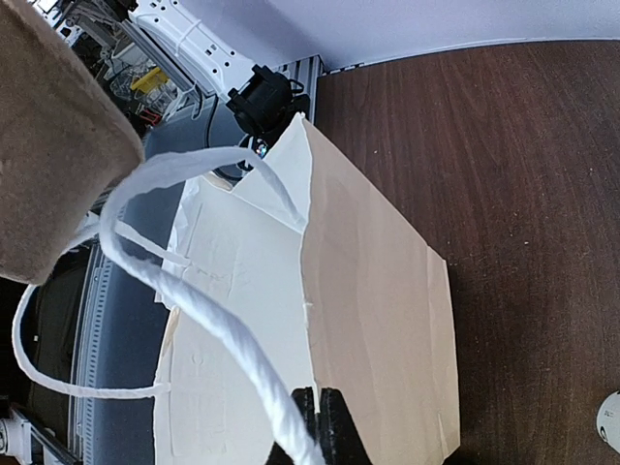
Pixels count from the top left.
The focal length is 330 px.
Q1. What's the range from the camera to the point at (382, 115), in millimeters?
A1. Approximately 489mm.

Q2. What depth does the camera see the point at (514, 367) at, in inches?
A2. It's 11.6in away.

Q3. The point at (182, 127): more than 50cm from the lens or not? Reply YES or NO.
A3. YES

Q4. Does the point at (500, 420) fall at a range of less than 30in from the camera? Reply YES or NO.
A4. YES

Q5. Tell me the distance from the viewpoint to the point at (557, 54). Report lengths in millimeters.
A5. The camera is 403mm from the point at (557, 54).

